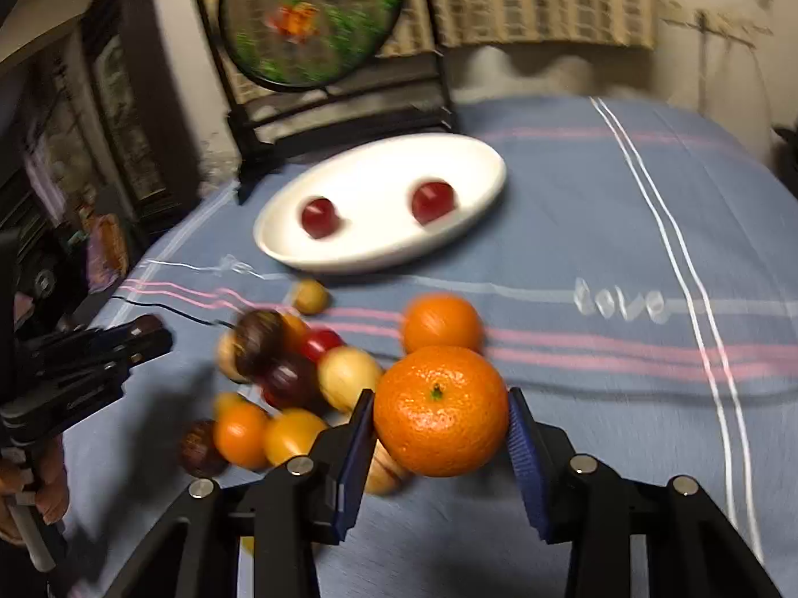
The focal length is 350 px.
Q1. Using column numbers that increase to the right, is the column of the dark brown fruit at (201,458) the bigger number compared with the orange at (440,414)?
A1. no

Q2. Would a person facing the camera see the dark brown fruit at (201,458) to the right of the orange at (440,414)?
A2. yes

